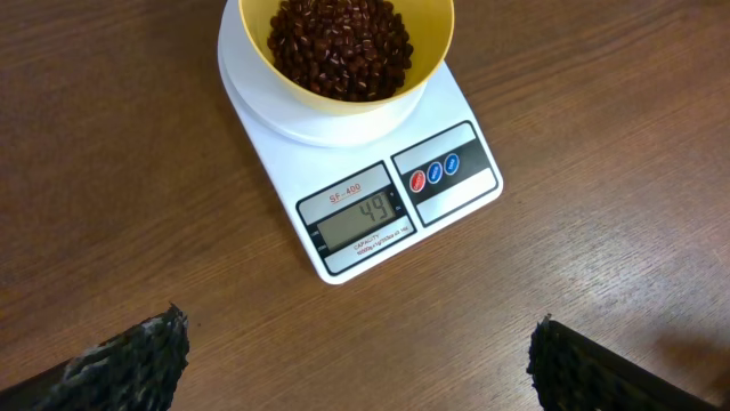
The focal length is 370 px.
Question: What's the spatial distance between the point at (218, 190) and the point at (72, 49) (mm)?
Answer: 142 mm

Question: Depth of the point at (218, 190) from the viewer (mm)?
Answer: 259 mm

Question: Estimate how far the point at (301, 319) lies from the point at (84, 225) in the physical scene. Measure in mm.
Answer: 156 mm

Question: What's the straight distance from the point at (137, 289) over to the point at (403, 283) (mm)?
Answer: 180 mm

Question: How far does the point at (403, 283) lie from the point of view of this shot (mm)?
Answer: 270 mm

